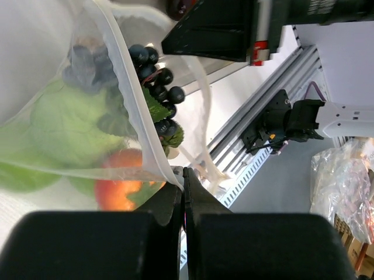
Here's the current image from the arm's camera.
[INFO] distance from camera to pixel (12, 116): 0.30 meters
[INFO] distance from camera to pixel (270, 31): 0.17 meters
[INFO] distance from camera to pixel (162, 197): 0.09 meters
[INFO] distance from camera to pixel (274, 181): 0.64 meters
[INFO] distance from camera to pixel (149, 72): 0.21 meters
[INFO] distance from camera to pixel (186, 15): 0.19 meters
